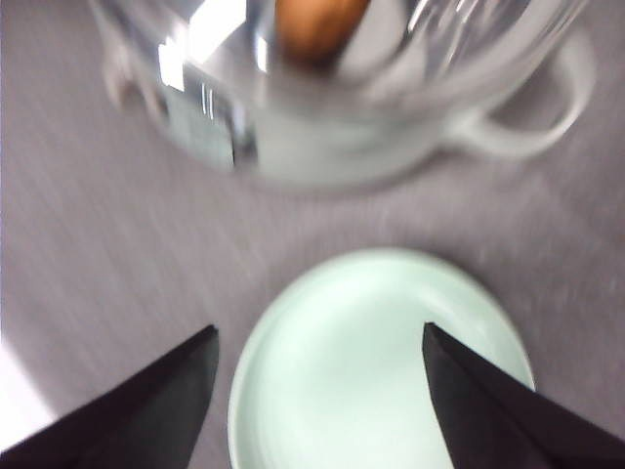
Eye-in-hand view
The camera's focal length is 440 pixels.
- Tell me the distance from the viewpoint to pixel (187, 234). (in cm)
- It's 29.4cm away.
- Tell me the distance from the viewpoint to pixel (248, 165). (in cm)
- It's 24.3cm away.
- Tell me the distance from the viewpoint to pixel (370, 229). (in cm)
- It's 31.5cm away.
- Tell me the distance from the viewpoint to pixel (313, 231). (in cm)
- It's 30.8cm away.
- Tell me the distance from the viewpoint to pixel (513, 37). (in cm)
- It's 19.7cm away.
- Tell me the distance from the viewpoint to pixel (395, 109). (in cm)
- It's 18.1cm away.
